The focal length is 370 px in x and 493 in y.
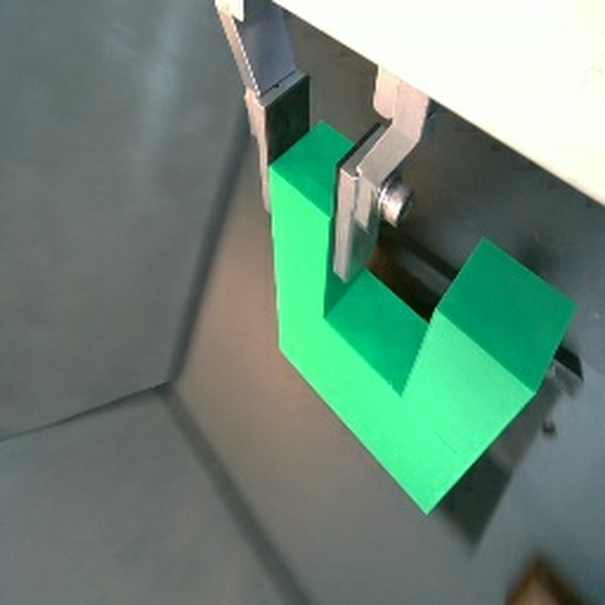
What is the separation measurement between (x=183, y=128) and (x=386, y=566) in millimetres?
299

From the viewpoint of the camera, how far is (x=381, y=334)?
0.16m

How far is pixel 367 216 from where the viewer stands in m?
0.12

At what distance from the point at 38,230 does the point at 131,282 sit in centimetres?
8.6

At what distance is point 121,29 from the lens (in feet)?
0.94

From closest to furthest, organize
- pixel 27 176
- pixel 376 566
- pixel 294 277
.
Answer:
pixel 294 277 → pixel 376 566 → pixel 27 176

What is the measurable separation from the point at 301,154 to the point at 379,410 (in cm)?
9.1

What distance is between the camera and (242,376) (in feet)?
1.09

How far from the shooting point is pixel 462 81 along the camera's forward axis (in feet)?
0.23

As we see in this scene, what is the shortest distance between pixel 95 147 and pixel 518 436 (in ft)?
1.14

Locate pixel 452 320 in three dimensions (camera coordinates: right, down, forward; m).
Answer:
(0.045, 0.004, 0.106)

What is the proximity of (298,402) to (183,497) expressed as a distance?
0.465 ft

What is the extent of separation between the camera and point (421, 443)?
0.504 ft

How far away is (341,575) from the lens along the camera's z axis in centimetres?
27.5

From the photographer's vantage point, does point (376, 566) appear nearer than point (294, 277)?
No

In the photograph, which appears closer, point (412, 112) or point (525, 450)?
point (412, 112)

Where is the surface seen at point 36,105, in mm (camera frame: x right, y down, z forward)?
(-213, -121, 300)

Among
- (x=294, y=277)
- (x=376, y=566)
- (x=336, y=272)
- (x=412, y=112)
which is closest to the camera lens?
(x=412, y=112)

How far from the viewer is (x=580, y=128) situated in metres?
0.06

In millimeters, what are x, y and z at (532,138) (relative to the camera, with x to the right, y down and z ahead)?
(43, -22, 67)

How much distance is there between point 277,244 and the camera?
0.16m

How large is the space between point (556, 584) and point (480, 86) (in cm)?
20.9
